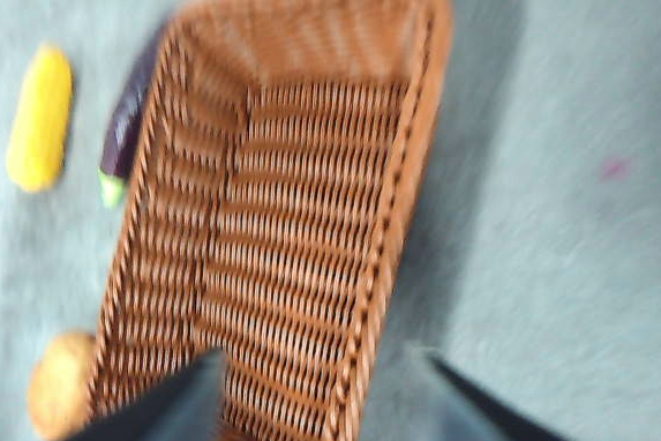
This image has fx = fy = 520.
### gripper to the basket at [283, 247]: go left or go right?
left

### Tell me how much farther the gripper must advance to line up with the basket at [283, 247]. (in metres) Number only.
0.189

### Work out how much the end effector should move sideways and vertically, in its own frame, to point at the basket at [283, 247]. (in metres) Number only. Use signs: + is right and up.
[-0.027, -0.036]

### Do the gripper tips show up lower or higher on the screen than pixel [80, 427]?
higher

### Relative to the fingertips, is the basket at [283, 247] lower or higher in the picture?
higher

